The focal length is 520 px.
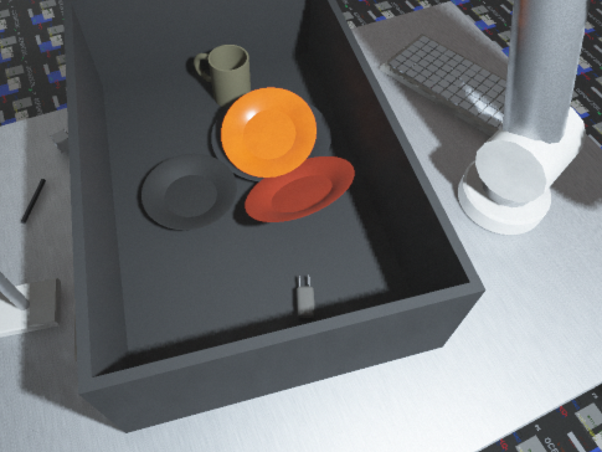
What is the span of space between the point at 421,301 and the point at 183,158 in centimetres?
45.0

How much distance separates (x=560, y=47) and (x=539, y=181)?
170 mm

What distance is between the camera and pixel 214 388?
55.5 cm

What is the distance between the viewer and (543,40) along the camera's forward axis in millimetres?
557

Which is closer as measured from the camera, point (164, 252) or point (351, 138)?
point (164, 252)

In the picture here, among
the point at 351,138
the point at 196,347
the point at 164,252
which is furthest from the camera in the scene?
the point at 351,138

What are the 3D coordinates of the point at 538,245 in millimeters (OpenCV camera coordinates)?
(346, 28, 763)

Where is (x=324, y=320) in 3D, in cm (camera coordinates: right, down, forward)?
(2.3, 9.2, 50.8)

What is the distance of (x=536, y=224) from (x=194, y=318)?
508 mm

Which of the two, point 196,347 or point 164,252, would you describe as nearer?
point 196,347

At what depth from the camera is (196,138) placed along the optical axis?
2.778 ft

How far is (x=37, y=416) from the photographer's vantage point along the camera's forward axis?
2.013ft

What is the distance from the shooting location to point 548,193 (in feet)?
2.529

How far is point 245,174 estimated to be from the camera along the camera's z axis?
2.592 ft

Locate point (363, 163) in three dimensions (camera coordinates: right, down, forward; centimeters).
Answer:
(9.5, -9.6, 79.1)

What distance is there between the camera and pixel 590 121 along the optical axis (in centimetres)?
209.8

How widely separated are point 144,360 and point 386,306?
32.1 cm

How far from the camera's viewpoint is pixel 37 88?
2095mm

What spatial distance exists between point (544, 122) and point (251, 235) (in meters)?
0.411

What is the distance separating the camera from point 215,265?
72.4 centimetres

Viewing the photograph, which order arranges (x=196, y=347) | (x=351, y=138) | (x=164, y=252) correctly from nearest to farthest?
(x=196, y=347) → (x=164, y=252) → (x=351, y=138)

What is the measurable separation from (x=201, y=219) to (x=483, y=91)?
541 mm
